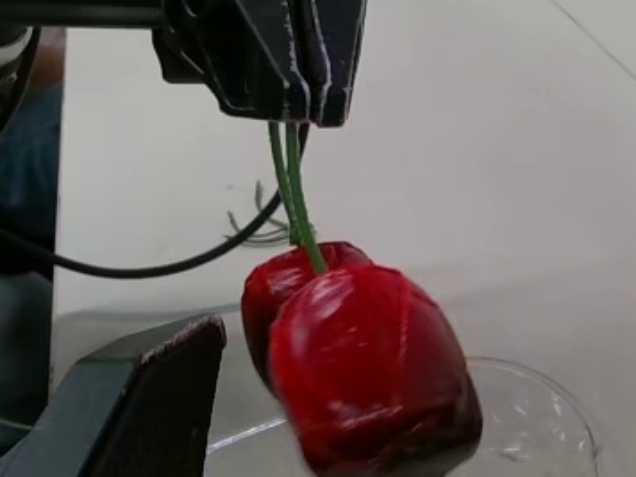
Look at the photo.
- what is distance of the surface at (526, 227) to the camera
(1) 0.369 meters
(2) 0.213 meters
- 1
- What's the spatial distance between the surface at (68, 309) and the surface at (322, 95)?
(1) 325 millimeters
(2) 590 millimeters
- 1
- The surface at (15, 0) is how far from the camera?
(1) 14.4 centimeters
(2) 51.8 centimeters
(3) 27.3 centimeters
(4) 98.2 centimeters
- 1
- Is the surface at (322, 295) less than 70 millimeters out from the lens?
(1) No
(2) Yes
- 1
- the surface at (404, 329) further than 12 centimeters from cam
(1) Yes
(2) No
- 2
